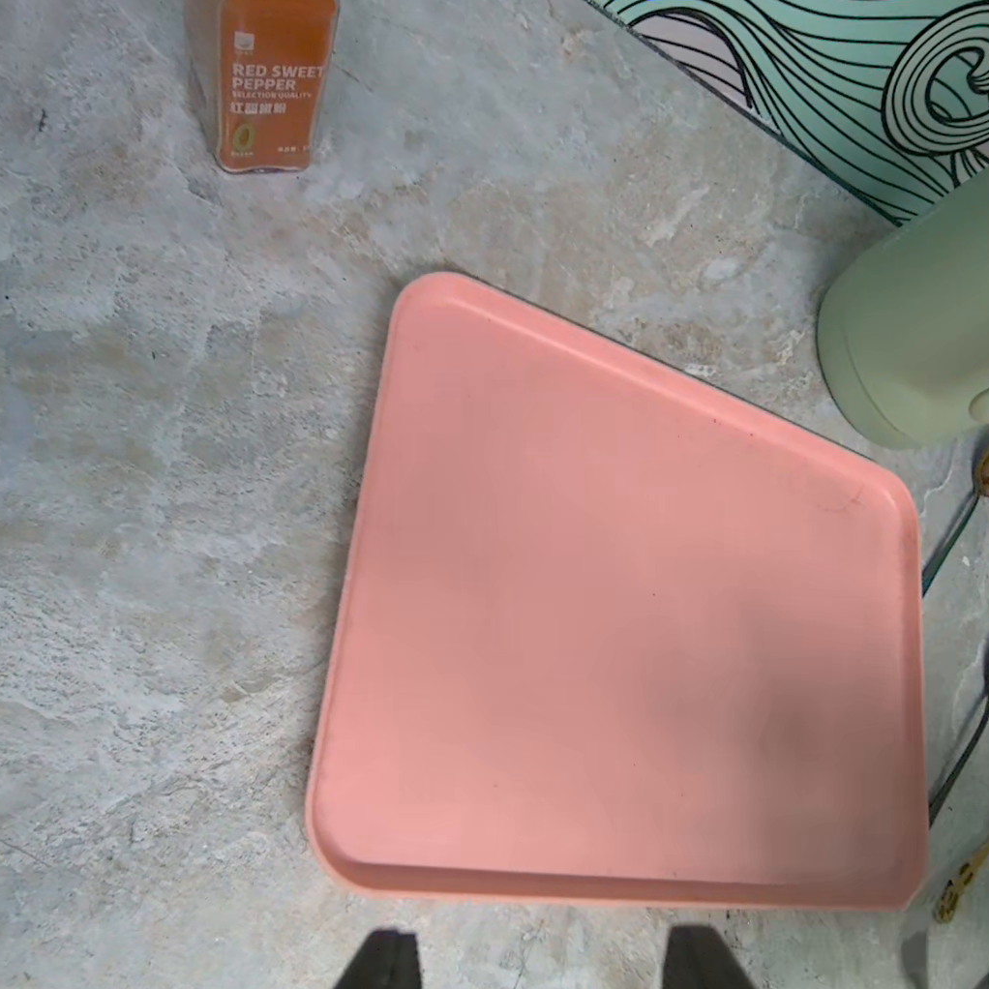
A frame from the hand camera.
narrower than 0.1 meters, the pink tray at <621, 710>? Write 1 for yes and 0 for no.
0
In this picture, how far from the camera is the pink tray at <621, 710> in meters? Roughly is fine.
about 0.33 meters
